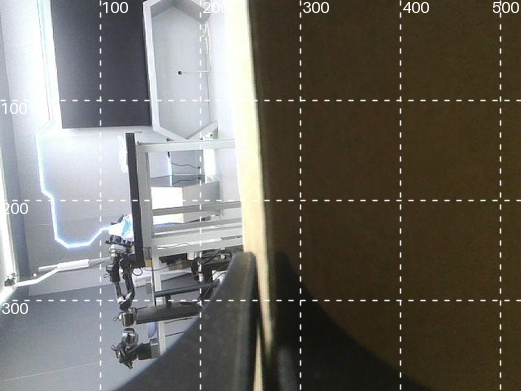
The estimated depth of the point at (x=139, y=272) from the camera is 3.25m.
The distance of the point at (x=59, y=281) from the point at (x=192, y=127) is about 2.87m.
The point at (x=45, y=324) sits 4.87m from the camera.
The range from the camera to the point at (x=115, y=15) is 5.75m.
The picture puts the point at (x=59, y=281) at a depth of 5.71m.
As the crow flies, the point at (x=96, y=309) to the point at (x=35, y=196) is 1.81m.
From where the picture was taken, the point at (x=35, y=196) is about 5.59m away.
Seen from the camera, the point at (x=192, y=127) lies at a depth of 6.06m.
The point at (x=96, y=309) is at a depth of 5.10m.
